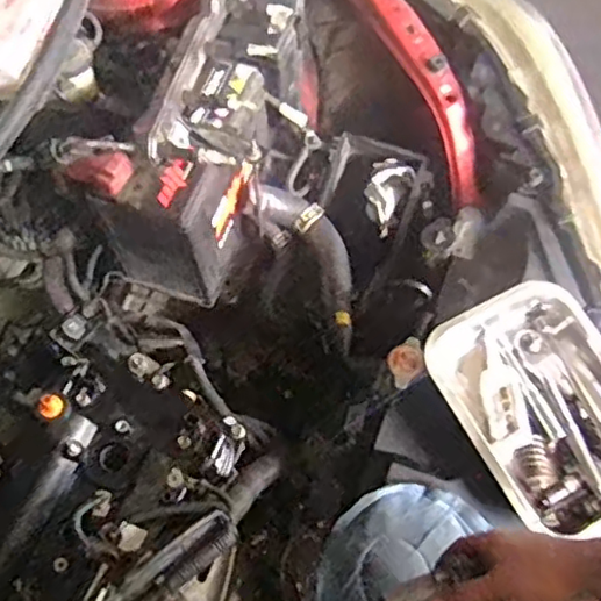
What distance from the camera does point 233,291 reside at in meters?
1.01

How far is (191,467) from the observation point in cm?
73.7

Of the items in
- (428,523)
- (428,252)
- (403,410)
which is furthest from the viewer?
(428,252)

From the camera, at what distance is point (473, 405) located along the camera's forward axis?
30.21 inches

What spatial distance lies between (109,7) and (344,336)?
0.51 meters

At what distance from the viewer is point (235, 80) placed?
885mm

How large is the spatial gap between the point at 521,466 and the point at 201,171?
47.1 cm

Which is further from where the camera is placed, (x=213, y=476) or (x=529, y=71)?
(x=529, y=71)

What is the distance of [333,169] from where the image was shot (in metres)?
1.02

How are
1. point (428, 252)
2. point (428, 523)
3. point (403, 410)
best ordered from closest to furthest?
1. point (428, 523)
2. point (403, 410)
3. point (428, 252)

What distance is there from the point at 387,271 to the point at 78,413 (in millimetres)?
394

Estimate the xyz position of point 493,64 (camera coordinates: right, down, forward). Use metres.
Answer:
(0.242, -0.294, 0.923)

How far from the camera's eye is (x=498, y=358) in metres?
0.78

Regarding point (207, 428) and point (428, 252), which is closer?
point (207, 428)

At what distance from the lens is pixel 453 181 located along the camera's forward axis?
946 mm

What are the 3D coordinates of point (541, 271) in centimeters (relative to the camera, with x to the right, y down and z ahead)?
(28.1, -3.3, 84.1)

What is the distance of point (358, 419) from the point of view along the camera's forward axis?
0.81 meters

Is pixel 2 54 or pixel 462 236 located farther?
pixel 462 236

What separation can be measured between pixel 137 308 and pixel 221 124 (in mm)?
369

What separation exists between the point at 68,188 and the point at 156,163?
0.12 metres

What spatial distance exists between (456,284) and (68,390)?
455mm

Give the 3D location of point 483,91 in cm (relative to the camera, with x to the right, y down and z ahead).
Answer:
(23.1, -26.3, 93.0)

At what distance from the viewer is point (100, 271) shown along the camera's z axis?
116.2 centimetres
